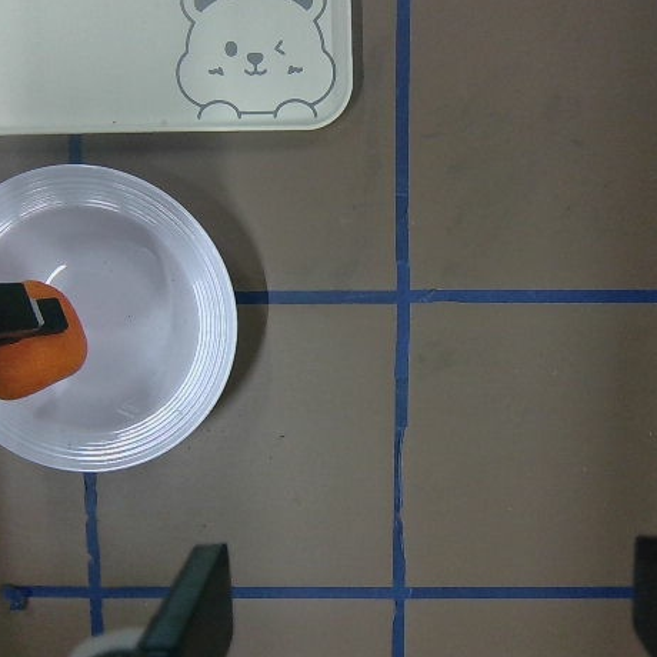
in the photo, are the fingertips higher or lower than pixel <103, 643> higher
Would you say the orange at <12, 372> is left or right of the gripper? left
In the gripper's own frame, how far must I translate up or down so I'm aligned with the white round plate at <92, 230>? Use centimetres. 9.0 centimetres up
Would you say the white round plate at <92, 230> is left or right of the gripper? left
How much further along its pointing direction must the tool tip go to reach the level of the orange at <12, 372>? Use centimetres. approximately 24.1 centimetres
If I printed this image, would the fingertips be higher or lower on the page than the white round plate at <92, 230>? lower
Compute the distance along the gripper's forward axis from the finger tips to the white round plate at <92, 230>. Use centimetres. approximately 32.7 centimetres
